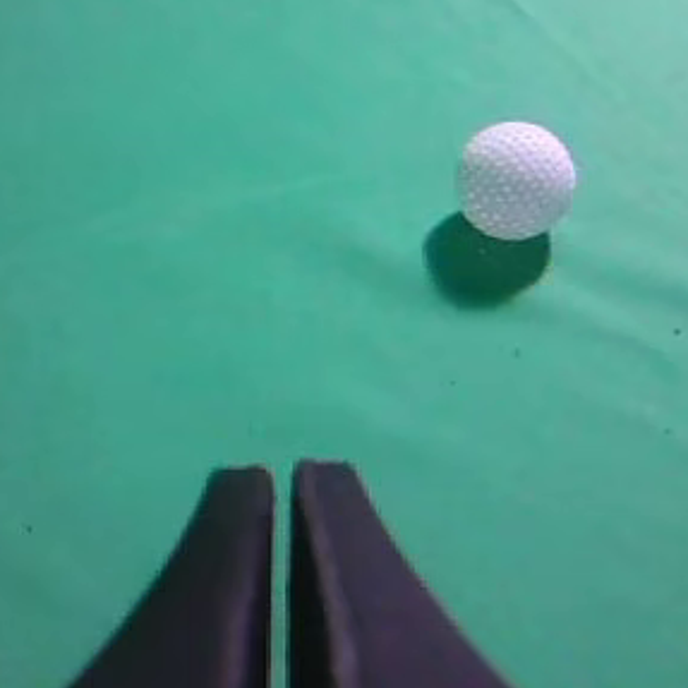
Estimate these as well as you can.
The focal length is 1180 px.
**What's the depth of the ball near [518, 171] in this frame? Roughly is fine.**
15 inches, roughly.

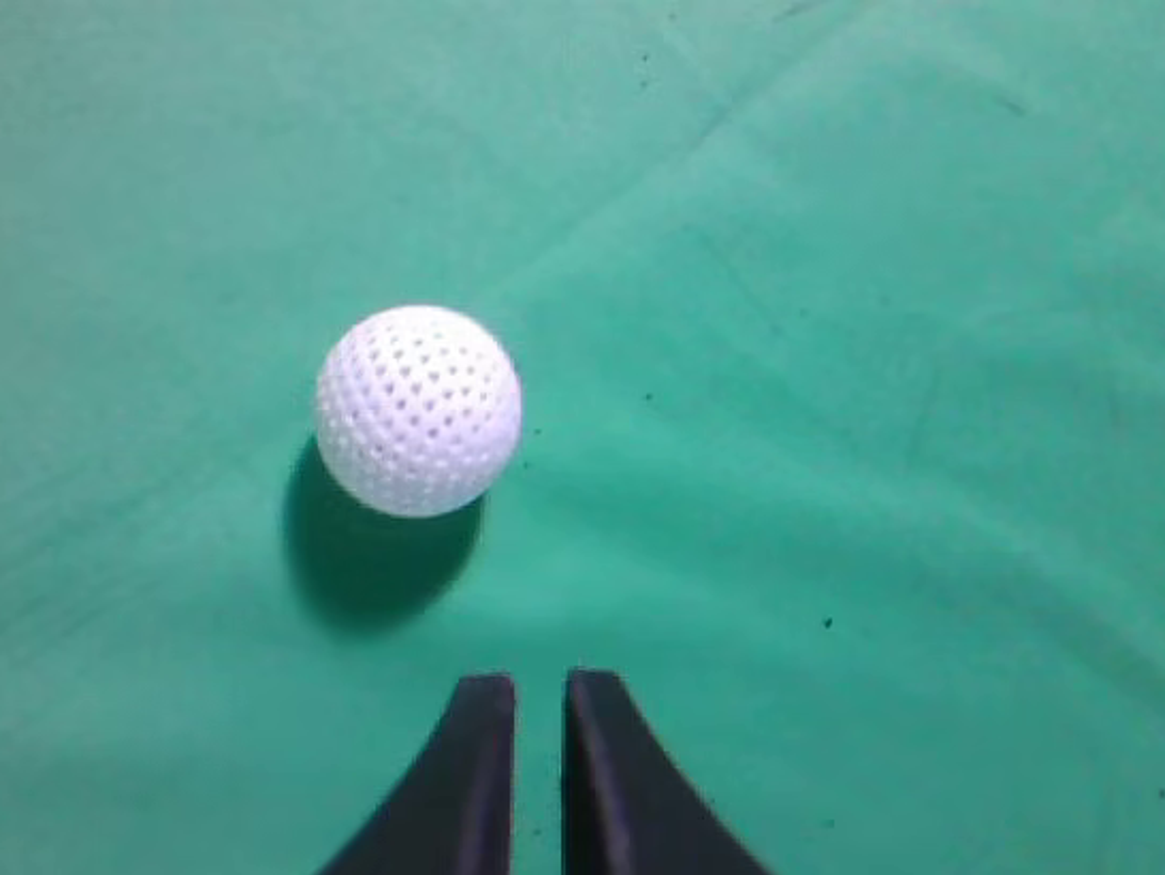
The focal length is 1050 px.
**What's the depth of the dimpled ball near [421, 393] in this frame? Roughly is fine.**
7 inches, roughly.

